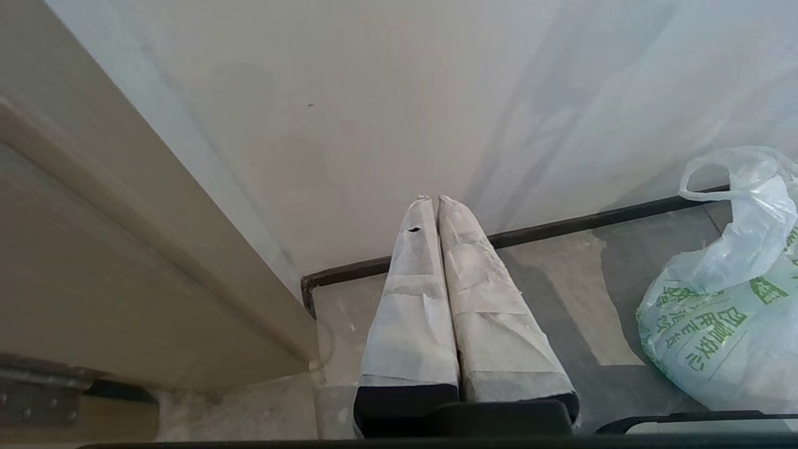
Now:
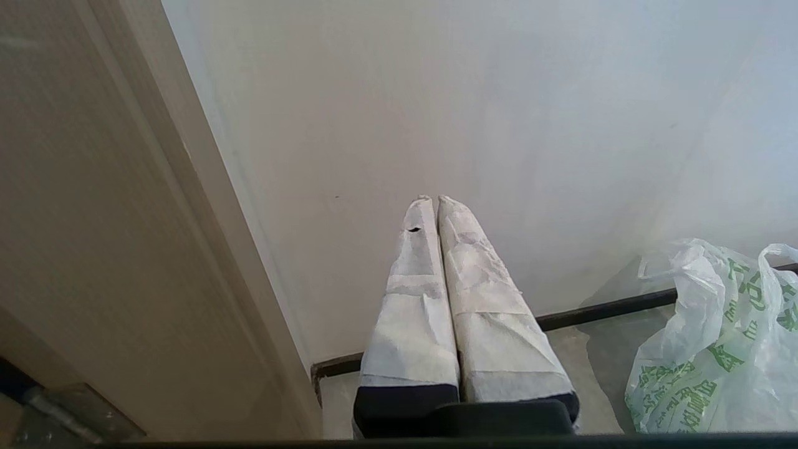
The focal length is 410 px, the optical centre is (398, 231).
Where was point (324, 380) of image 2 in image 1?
[317, 289]
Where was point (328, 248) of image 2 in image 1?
[307, 167]
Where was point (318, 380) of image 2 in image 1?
[310, 291]
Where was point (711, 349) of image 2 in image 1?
[750, 278]
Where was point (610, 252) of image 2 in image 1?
[652, 157]
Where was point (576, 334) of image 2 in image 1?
[591, 240]
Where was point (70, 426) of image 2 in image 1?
[30, 379]
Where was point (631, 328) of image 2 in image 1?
[652, 233]
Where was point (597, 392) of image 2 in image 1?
[605, 303]
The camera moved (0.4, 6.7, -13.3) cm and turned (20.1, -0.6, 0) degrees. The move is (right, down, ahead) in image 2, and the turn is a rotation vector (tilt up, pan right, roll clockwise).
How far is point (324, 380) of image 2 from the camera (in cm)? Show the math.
In image 1: (317, 289)
Lens distortion: small
Without the rotation = (317, 289) rotated by (-20.1, 0.6, 0) degrees = (312, 450)
Parallax in y = 450 - 380 = 70 px
Pixels from centre = 450 - 231 = 219 px
Depth = (focal length × move down - pixels from centre × move ahead) / parallax = (410 × 6.7 - 219 × (-13.3)) / 70 = (2747 - (-2912.7)) / 70 = 5659.7 / 70 = 80.9 cm
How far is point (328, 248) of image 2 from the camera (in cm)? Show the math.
In image 1: (307, 167)
Lens distortion: small
Without the rotation = (307, 167) rotated by (-20.1, 0.6, 0) degrees = (311, 312)
Parallax in y = 312 - 248 = 64 px
Pixels from centre = 312 - 231 = 81 px
Depth = (focal length × move down - pixels from centre × move ahead) / parallax = (410 × 6.7 - 81 × (-13.3)) / 64 = (2747 - (-1077.3)) / 64 = 3824.3 / 64 = 59.8 cm
